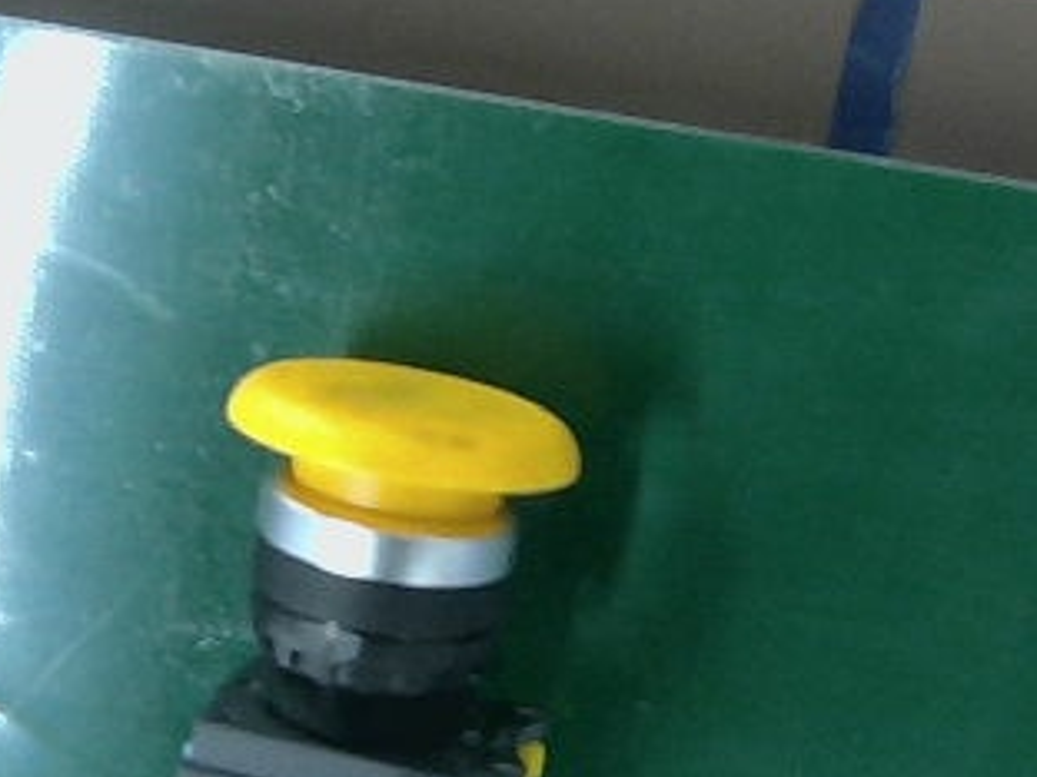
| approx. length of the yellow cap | 39 millimeters |
